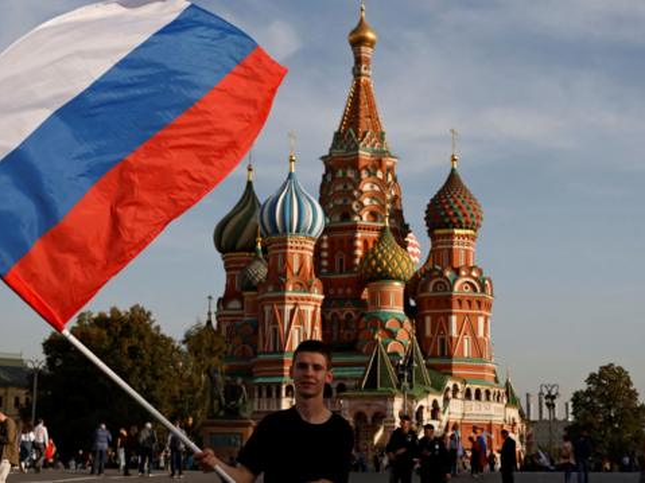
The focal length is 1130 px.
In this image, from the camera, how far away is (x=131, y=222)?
22.9ft

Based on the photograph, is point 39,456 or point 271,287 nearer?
point 39,456

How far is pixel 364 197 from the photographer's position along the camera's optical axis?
224 ft

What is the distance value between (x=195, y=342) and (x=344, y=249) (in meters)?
10.5

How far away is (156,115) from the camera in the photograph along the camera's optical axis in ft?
23.7

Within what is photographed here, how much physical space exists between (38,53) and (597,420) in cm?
6125

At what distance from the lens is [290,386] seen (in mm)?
61540

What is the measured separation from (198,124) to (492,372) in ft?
193

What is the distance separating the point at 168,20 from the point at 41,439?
23.9 meters

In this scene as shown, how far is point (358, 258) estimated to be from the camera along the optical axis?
220ft

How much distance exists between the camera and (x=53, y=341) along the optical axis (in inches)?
2132

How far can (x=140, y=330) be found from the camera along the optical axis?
54.1 m

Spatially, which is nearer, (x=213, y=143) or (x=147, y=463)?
(x=213, y=143)

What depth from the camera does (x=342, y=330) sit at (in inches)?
2602

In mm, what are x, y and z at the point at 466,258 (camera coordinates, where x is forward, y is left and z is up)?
(65551, -8314, -1011)

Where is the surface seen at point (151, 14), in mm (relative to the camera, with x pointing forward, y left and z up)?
(7386, 1118, 1488)

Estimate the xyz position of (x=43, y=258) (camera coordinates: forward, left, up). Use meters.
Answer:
(6.67, 1.65, -0.10)

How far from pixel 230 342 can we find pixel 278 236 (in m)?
9.44

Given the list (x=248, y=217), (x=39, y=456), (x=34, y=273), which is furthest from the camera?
(x=248, y=217)

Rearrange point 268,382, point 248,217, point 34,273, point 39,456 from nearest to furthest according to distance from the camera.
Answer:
point 34,273
point 39,456
point 268,382
point 248,217

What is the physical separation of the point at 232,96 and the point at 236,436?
46.4 metres

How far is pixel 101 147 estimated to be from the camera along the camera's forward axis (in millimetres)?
7013

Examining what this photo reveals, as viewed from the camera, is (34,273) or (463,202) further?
(463,202)
